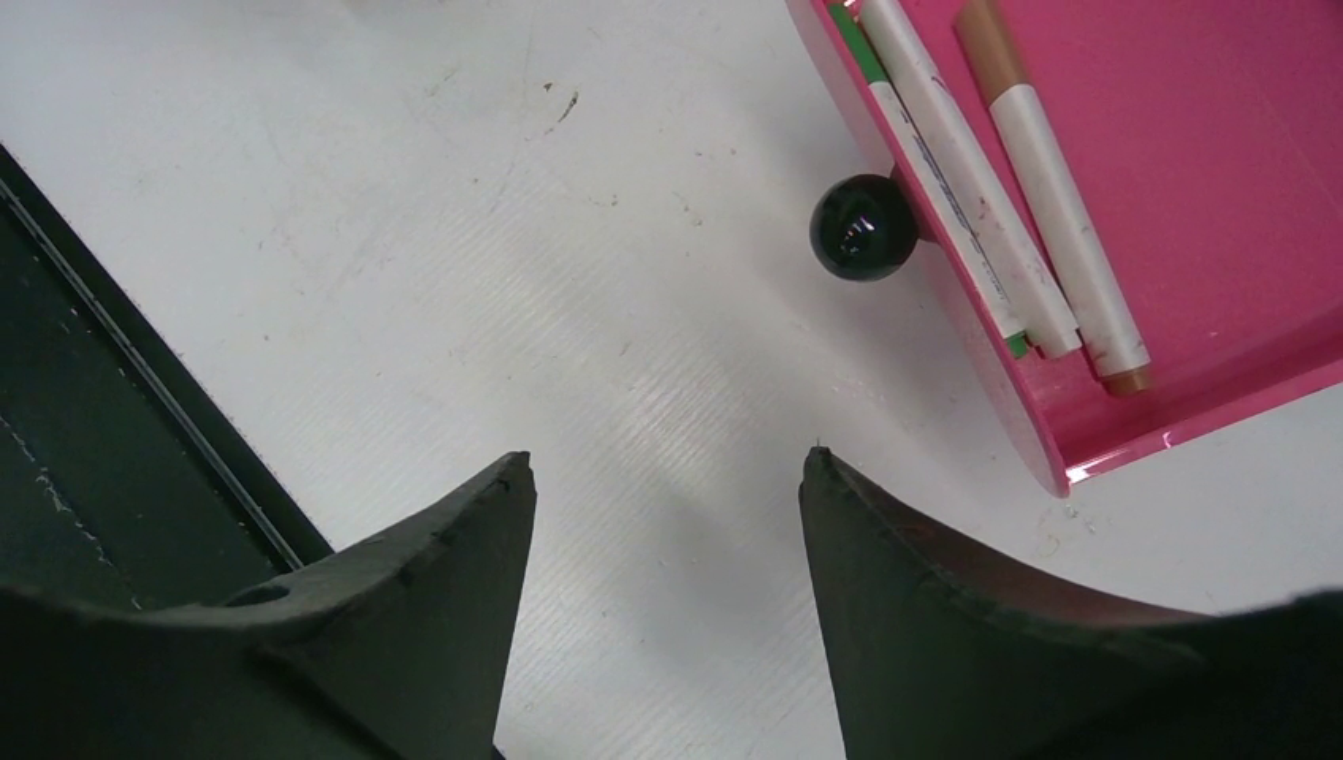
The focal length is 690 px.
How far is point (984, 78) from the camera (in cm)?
19.6
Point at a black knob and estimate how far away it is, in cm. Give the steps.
Position in the image: (863, 227)
Opposite edges: (838, 182), (885, 276)
Apparent span = sqrt((885 - 838)**2 + (276 - 182)**2) = 105 px
Physical span ~ 2.9 cm
Distance from the camera = focal length * physical span / apparent span = 690 * 2.9 / 105 = 19.1 cm
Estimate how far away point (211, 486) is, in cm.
33.7
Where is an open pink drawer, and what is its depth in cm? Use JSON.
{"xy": [1204, 190], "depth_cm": 19.0}
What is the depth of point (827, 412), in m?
0.313
